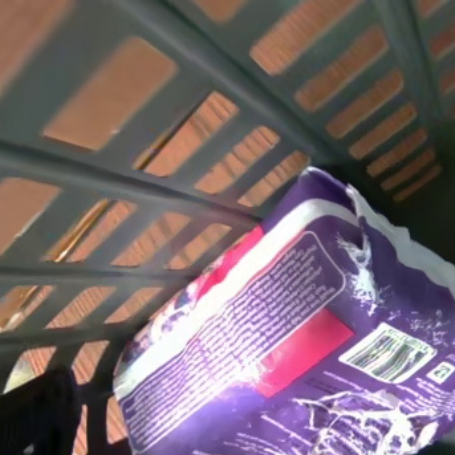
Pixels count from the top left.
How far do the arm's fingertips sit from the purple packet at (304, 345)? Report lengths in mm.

42 millimetres

